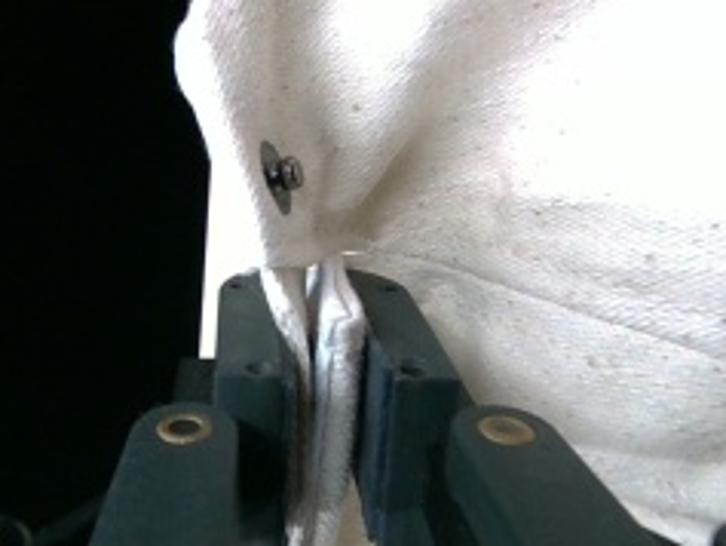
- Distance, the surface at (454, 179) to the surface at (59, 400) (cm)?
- 108.3 cm
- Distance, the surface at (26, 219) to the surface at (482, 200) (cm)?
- 98.7 cm
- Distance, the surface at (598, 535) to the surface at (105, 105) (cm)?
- 109.7 cm
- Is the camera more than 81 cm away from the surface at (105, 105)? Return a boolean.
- true
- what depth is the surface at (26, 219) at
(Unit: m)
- 0.994 m
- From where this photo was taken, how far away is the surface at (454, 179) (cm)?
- 18.8 cm
